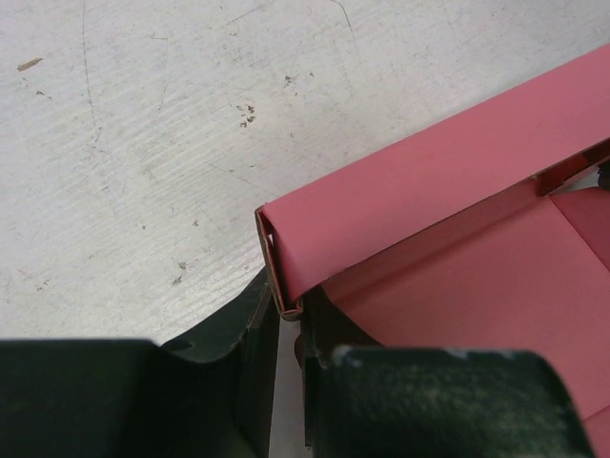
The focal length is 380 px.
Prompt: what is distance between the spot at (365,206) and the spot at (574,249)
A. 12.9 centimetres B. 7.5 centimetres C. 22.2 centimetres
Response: A. 12.9 centimetres

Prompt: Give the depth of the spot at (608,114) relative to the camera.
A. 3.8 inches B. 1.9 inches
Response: A. 3.8 inches

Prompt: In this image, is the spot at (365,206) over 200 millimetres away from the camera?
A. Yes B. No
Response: B. No

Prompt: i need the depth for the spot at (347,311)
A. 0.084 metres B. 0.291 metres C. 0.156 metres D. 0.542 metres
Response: C. 0.156 metres

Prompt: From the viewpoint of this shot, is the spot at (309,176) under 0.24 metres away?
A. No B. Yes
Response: B. Yes

